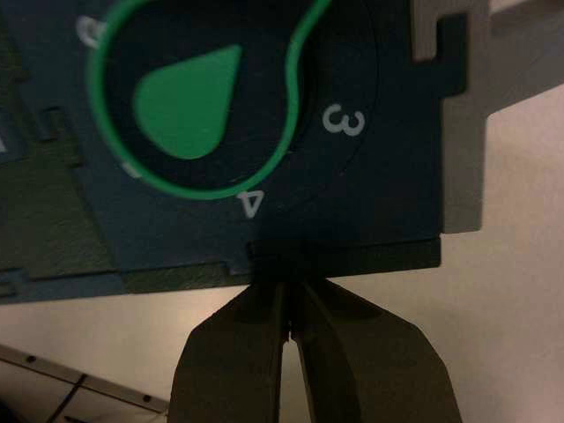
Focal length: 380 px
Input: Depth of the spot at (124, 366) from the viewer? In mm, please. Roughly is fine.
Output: The spot at (124, 366) sits 284 mm from the camera.
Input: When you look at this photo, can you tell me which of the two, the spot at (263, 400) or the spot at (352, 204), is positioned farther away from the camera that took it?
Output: As for the spot at (263, 400) and the spot at (352, 204), the farther away is the spot at (352, 204).
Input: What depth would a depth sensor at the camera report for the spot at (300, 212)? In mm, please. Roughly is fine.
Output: From the viewpoint of this photo, the spot at (300, 212) is 103 mm away.
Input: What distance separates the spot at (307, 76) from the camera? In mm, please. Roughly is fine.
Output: Measured from the camera, the spot at (307, 76) is 86 mm away.
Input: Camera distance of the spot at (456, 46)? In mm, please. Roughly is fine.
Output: Looking through the camera, the spot at (456, 46) is about 81 mm away.
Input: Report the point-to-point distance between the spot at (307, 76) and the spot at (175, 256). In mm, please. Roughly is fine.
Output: A string stretched from the spot at (307, 76) to the spot at (175, 256) would measure 65 mm.
